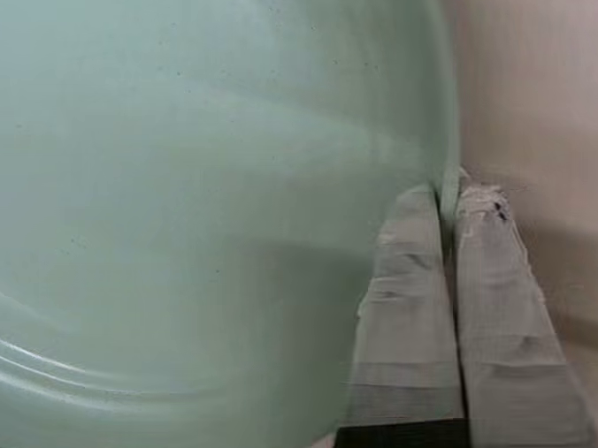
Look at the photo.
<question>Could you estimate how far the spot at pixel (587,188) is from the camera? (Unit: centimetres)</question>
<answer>12.3</answer>
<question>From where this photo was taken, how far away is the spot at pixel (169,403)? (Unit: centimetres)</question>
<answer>19.6</answer>
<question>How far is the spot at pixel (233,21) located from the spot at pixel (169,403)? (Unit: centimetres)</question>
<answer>12.1</answer>
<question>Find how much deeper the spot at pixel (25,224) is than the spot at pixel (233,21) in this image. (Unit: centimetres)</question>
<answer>4.1</answer>
